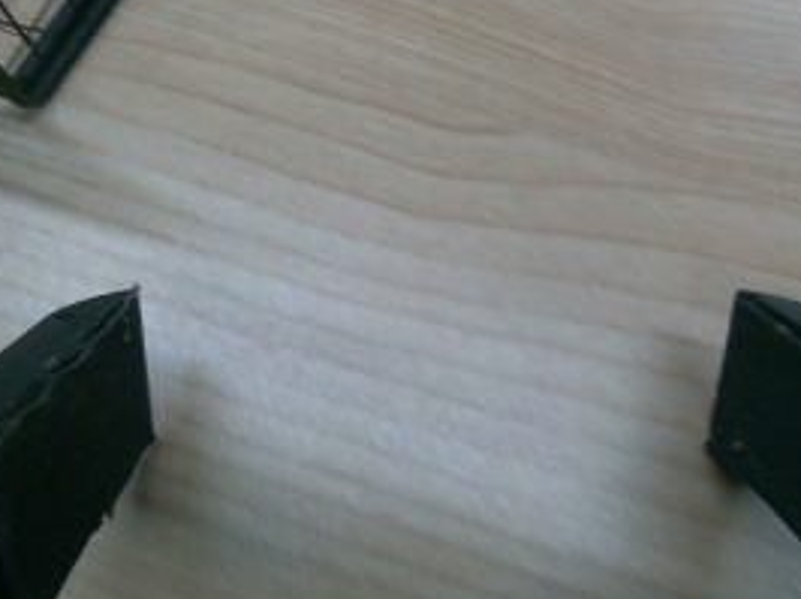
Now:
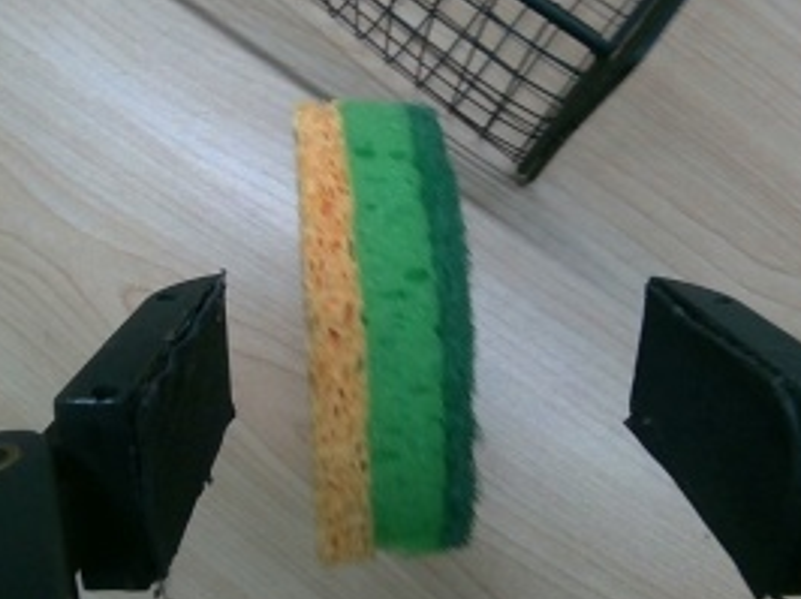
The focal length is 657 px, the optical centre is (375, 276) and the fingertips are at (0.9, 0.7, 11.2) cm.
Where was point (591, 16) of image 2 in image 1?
out of view
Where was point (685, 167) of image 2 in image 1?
[298, 25]
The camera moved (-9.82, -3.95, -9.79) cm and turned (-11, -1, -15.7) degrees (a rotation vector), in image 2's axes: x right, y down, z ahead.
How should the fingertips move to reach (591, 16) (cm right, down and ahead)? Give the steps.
Same point in image 1: out of view, so can't triangulate
Estimated depth ~ 22.4 cm
Right of the camera = (x - centre x) * depth / focal length = (591 - 375) * 22.4 / 657 = 7.4 cm
Down from the camera = (y - centre y) * depth / focal length = (16 - 276) * 22.4 / 657 = -8.9 cm
Offset = (right, down, depth) - fingertips = (7.4, -8.9, 22.4) - (0.9, 0.7, 11.2) = (6.5, -9.6, 11.2) cm
Between the fingers? no
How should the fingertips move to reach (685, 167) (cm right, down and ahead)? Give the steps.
Same point in image 1: (298, 25)
Lens distortion: small
With the camera's turn undone = (298, 25) rotated by (11, 1, 15.7) degrees = (399, -143)
Shift in y = -143 - 167 = -310 px
Pixels from centre = -143 - 276 = -419 px
Depth = (focal length * move down - pixels from centre * move ahead) / shift = (657 * (-3.95) - (-419) * (-9.79)) / (-310) = (-2595.15 - 4102.01) / (-310) = -6697.16 / (-310) = 21.6 cm
Right of the camera = (x - centre x) * depth / focal length = (685 - 375) * 21.6 / 657 = 10.2 cm
Down from the camera = (y - centre y) * depth / focal length = (167 - 276) * 21.6 / 657 = -3.6 cm
Offset = (right, down, depth) - fingertips = (10.2, -3.6, 21.6) - (0.9, 0.7, 11.2) = (9.3, -4.3, 10.4) cm
Between the fingers? no
